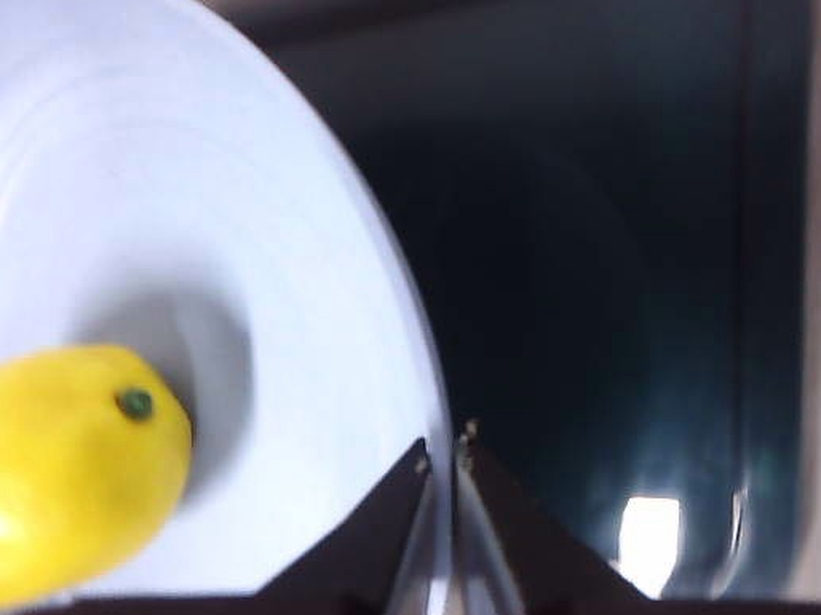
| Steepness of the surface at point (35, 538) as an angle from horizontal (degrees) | 53 deg |
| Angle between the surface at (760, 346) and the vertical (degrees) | 81 deg |
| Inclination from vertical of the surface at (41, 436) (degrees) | 31 deg |
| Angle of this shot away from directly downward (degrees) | 28 deg |
